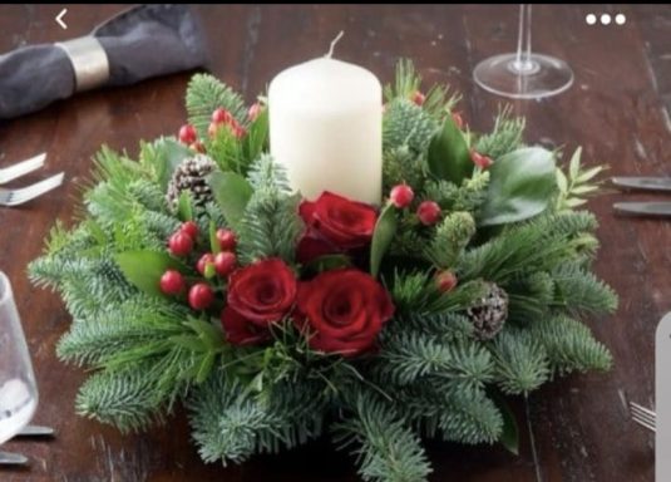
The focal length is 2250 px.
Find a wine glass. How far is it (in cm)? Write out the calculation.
Position in the image: (523, 68)
Opposite edges: (475, 67), (572, 70)
Span in pixels = sqrt((572 - 475)**2 + (70 - 67)**2) = 97 px
True span ~ 8.4 cm
Distance = focal length * true span / span in pixels = 2250 * 8.4 / 97 = 194.8 cm
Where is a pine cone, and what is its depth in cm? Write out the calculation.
Position in the image: (489, 313)
Opposite edges: (480, 339), (498, 288)
Span in pixels = sqrt((498 - 480)**2 + (339 - 288)**2) = 54 px
True span ~ 3.3 cm
Distance = focal length * true span / span in pixels = 2250 * 3.3 / 54 = 137.5 cm
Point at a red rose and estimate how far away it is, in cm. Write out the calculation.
Position in the image: (343, 310)
Opposite edges: (296, 314), (393, 308)
Span in pixels = sqrt((393 - 296)**2 + (314 - 308)**2) = 97 px
True span ~ 5.7 cm
Distance = focal length * true span / span in pixels = 2250 * 5.7 / 97 = 132.2 cm
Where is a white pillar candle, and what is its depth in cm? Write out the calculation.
Position in the image: (329, 128)
Opposite edges: (306, 62), (351, 198)
Span in pixels = sqrt((351 - 306)**2 + (198 - 62)**2) = 143 px
True span ~ 8.9 cm
Distance = focal length * true span / span in pixels = 2250 * 8.9 / 143 = 140.0 cm
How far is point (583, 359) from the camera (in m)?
1.409
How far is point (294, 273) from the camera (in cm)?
134.8
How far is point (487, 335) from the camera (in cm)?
137.4
